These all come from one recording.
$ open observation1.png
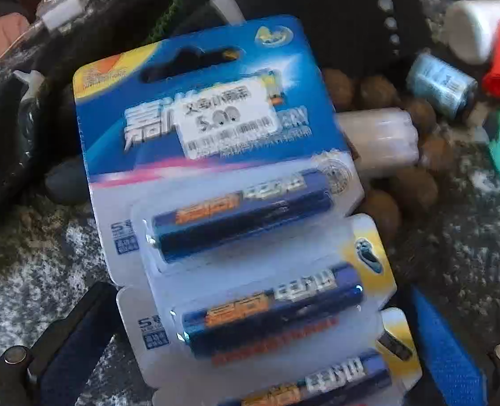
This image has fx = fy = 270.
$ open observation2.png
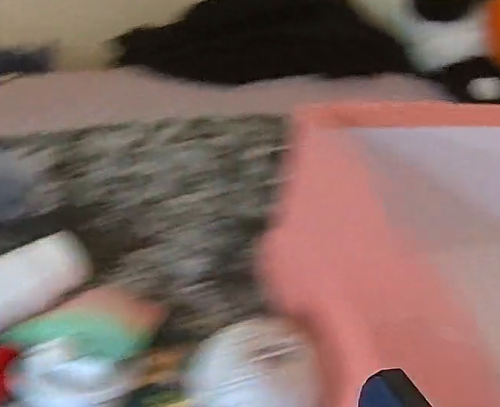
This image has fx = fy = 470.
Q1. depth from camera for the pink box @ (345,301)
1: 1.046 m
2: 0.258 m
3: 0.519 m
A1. 2: 0.258 m

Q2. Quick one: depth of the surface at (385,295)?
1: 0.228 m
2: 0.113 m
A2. 1: 0.228 m

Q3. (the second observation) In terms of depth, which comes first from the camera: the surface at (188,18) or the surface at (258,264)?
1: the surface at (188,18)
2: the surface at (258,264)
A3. 2: the surface at (258,264)

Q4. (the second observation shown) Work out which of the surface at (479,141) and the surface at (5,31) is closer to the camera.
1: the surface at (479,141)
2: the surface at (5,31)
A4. 1: the surface at (479,141)

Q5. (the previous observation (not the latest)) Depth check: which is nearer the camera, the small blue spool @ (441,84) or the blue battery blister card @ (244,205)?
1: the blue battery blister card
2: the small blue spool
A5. 1: the blue battery blister card

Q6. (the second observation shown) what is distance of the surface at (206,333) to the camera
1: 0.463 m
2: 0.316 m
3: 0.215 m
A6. 2: 0.316 m

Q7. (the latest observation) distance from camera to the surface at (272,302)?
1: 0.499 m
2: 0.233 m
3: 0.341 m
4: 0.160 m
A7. 3: 0.341 m

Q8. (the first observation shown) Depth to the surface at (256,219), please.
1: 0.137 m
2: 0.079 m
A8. 2: 0.079 m

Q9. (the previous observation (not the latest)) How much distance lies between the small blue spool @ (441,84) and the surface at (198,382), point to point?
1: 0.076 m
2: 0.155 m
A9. 2: 0.155 m

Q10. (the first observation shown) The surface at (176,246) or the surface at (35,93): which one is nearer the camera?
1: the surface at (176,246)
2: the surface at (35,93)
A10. 1: the surface at (176,246)

